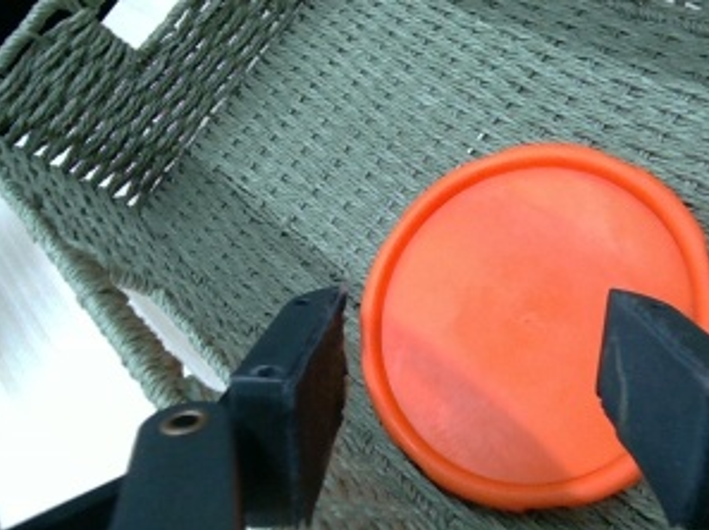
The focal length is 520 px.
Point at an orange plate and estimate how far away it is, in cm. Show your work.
Pixel: (547, 225)
Opposite edges: (440, 482), (625, 165)
Span in the image = sqrt((625 - 440)**2 + (482 - 165)**2) = 367 px
Real span ~ 15.0 cm
Depth = focal length * real span / span in the image = 520 * 15.0 / 367 = 21.3 cm
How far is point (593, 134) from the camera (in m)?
0.250
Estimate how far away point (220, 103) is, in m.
0.357
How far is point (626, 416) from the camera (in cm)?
9.1
